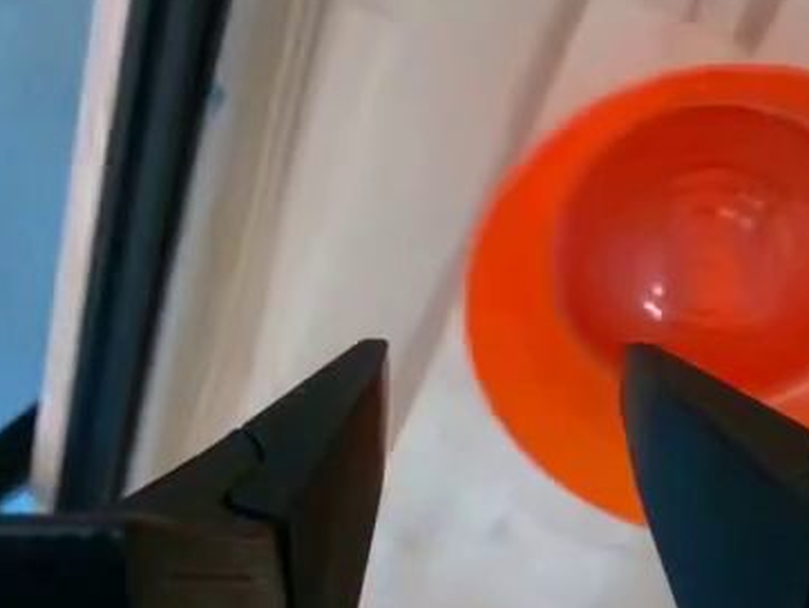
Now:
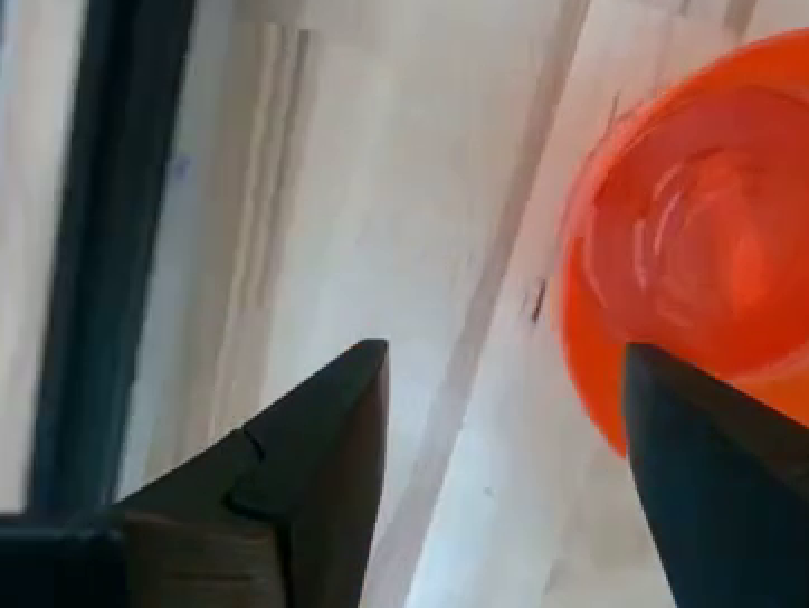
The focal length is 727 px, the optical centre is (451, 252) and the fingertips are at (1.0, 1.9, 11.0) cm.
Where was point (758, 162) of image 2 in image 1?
[760, 186]
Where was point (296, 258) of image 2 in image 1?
[296, 206]
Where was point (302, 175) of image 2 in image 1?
[312, 122]
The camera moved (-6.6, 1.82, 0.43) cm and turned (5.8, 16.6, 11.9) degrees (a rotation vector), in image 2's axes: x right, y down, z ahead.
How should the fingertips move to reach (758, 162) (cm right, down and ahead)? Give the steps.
Match in image 1: (760, 186)
Lens distortion: small
Without the rotation = (760, 186) rotated by (-5.8, -16.6, -11.9) degrees = (522, 225)
Parallax in x = 522 - 758 = -236 px
Pixels from centre = 522 - 451 = 71 px
Depth = (focal length * move right - pixels from centre * move ahead) / parallax = (727 * (-6.6) - 71 * 0.43) / (-236) = (-4798.2 - 30.53) / (-236) = -4828.73 / (-236) = 20.5 cm
Right of the camera = (x - centre x) * depth / focal length = (758 - 451) * 20.5 / 727 = 8.7 cm
Down from the camera = (y - centre y) * depth / focal length = (162 - 252) * 20.5 / 727 = -2.5 cm
From the fingertips = (right, down, depth) - fingertips = (8.7, -2.5, 20.5) - (1.0, 1.9, 11.0) = (7.7, -4.4, 9.5) cm
Between the fingers? no
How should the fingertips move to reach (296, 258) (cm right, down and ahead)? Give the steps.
Match in image 1: (296, 206)
Lens distortion: small
Without the rotation = (296, 206) rotated by (-5.8, -16.6, -11.9) degrees = (56, 339)
Parallax in x = 56 - 296 = -240 px
Pixels from centre = 56 - 451 = -395 px
Depth = (focal length * move right - pixels from centre * move ahead) / parallax = (727 * (-6.6) - (-395) * 0.43) / (-240) = (-4798.2 - (-169.85)) / (-240) = -4628.35 / (-240) = 19.3 cm
Right of the camera = (x - centre x) * depth / focal length = (296 - 451) * 19.3 / 727 = -4.1 cm
Down from the camera = (y - centre y) * depth / focal length = (258 - 252) * 19.3 / 727 = 0.2 cm
From the fingertips = (right, down, depth) - fingertips = (-4.1, 0.2, 19.3) - (1.0, 1.9, 11.0) = (-5.1, -1.7, 8.3) cm
Between the fingers? no
